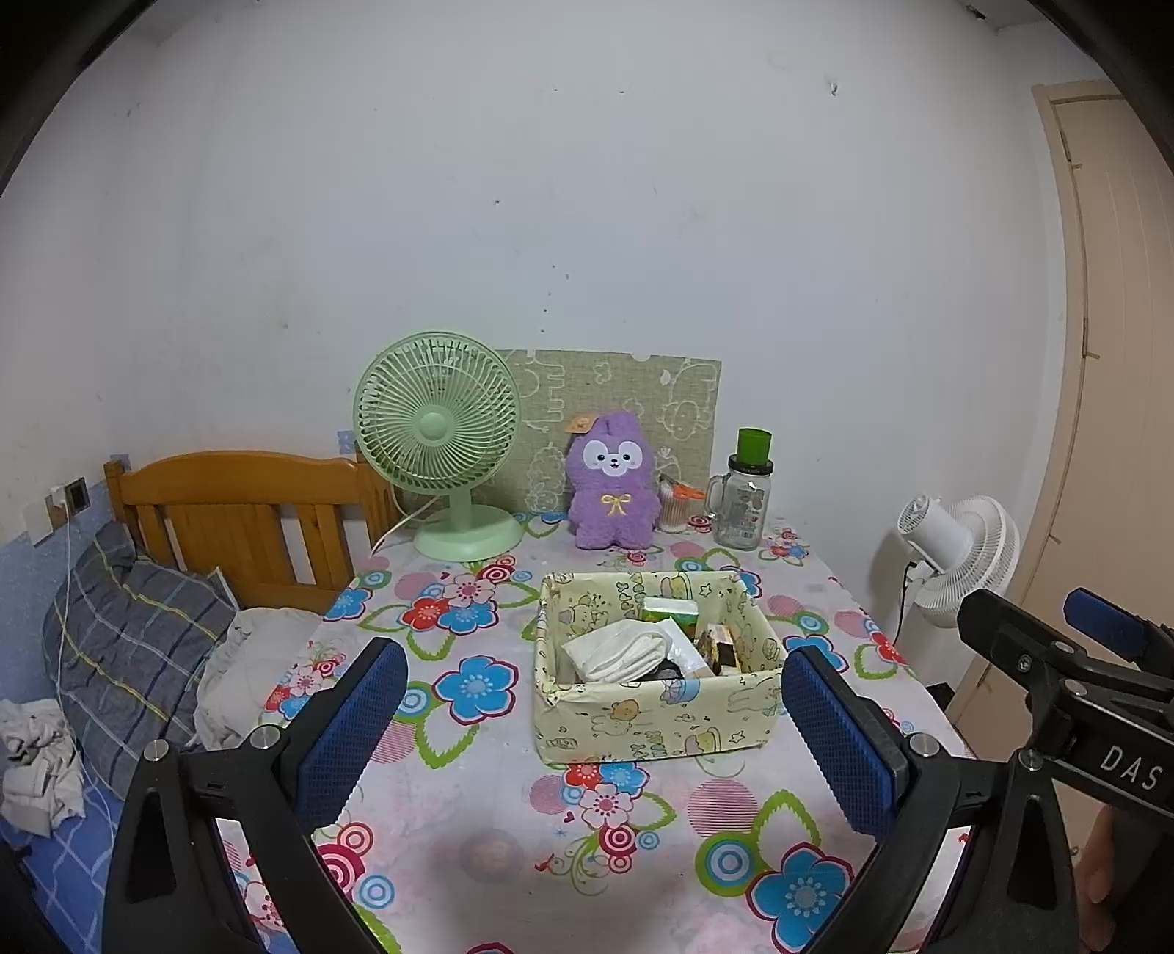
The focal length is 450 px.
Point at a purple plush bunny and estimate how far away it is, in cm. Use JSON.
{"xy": [611, 490], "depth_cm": 67.9}
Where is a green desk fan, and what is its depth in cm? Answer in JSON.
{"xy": [441, 441], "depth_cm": 52.8}
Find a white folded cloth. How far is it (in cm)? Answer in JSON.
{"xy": [621, 650], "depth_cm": 34.0}
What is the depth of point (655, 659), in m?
0.34
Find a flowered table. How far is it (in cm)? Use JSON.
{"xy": [470, 823], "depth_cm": 27.5}
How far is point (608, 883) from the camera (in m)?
0.23
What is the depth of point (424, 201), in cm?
59.0
